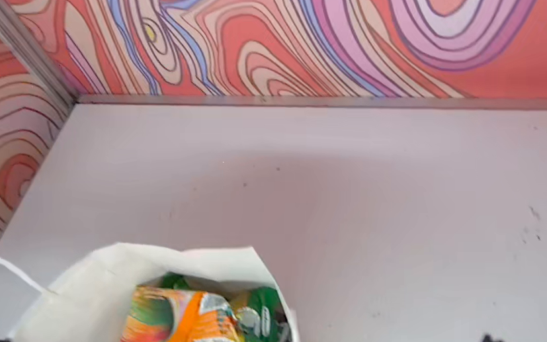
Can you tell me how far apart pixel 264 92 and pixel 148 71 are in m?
0.23

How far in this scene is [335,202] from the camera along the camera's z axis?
641 mm

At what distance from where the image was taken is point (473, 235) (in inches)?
22.40

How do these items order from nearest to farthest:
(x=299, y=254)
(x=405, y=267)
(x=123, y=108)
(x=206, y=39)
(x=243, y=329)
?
(x=243, y=329) < (x=405, y=267) < (x=299, y=254) < (x=206, y=39) < (x=123, y=108)

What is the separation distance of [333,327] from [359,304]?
1.61 inches

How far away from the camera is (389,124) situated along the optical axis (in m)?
0.69

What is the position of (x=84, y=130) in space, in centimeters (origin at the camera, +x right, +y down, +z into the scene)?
(-36.9, -7.6, 85.2)

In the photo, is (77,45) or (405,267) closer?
(405,267)

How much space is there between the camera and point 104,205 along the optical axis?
74.4 cm

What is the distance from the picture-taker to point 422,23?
0.62m

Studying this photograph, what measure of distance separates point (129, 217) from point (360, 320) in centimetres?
38.6

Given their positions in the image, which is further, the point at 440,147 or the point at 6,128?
the point at 6,128

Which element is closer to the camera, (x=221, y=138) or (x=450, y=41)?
(x=450, y=41)

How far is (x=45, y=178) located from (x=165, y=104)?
249 mm

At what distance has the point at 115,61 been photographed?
2.710 feet

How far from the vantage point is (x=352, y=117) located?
71.2 cm

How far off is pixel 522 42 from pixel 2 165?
886 millimetres

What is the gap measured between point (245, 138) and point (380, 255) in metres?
0.29

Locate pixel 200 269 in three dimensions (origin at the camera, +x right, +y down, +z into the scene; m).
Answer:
(-0.067, 0.080, 0.407)

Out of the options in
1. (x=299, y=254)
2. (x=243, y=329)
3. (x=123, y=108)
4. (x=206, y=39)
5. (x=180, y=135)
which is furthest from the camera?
(x=123, y=108)

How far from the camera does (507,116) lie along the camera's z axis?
0.65 meters

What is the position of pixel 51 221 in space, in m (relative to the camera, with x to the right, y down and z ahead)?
(-0.377, 0.076, 0.754)

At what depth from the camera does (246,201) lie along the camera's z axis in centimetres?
67.9
